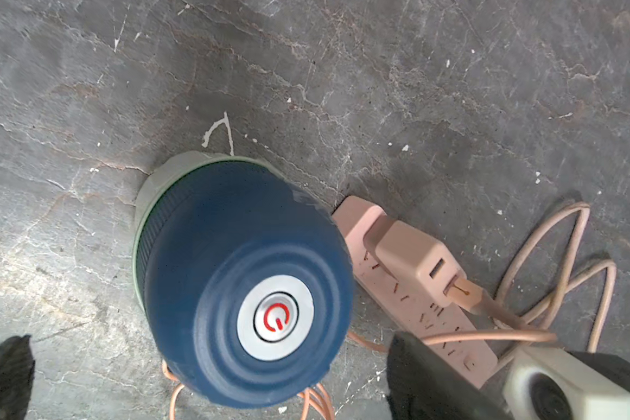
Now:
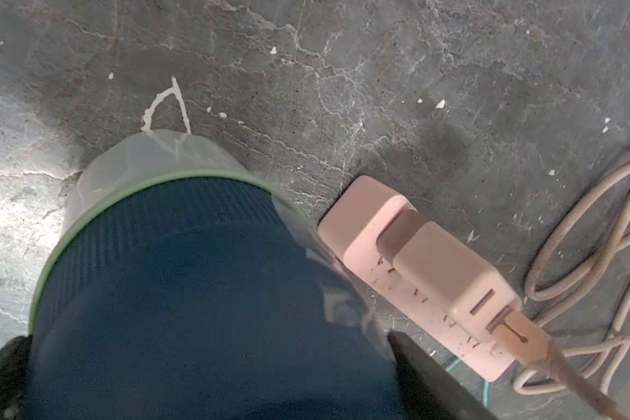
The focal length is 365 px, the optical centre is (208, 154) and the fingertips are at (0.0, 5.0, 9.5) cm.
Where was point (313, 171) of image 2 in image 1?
[315, 188]
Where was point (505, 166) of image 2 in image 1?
[461, 202]
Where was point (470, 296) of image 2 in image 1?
[428, 261]
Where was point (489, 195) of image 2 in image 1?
[450, 225]
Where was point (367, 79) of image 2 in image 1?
[351, 125]
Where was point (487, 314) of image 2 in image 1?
[442, 280]
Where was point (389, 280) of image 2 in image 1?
[374, 275]
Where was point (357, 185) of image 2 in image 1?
[347, 201]
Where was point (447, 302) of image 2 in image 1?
[412, 267]
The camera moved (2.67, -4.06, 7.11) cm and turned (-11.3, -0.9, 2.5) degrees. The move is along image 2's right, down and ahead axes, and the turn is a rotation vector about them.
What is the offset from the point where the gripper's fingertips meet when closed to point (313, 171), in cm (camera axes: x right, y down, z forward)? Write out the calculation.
In image 1: (315, 188)
Lens distortion: small
Corrected for the turn = (315, 188) rotated by (11.3, 0.9, -2.5) degrees = (321, 111)
Parallax in y = 111 − 171 = -60 px
Pixels from centre = 111 − 154 = -43 px
Depth = (focal length × move down − pixels from centre × move ahead) ÷ parallax = (365 × (-4.06) − (-43) × 7.11) ÷ (-60) = (-1481.9 − (-305.73)) ÷ (-60) = -1176.17 ÷ (-60) = 19.6 cm
Right of the camera = (x − centre x) × depth ÷ focal length = (313 − 208) × 19.6 ÷ 365 = 5.6 cm
Down from the camera = (y − centre y) × depth ÷ focal length = (171 − 154) × 19.6 ÷ 365 = 0.9 cm
From the fingertips = (right, down, depth) − fingertips = (5.6, 0.9, 19.6) − (0.0, 5.0, 9.5) = (5.6, -4.1, 10.1) cm
Between the fingers? no
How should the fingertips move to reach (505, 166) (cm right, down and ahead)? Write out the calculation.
In image 1: (461, 202)
Lens distortion: small, but non-square pixels can throw off triangulation
Estimated depth ≈ 24.2 cm
Right of the camera = (x − centre x) × depth ÷ focal length = (505 − 208) × 24.2 ÷ 365 = 19.7 cm
Down from the camera = (y − centre y) × depth ÷ focal length = (166 − 154) × 24.2 ÷ 365 = 0.8 cm
From the fingertips = (right, down, depth) − fingertips = (19.7, 0.8, 24.2) − (0.0, 5.0, 9.5) = (19.7, -4.2, 14.7) cm
Between the fingers? no
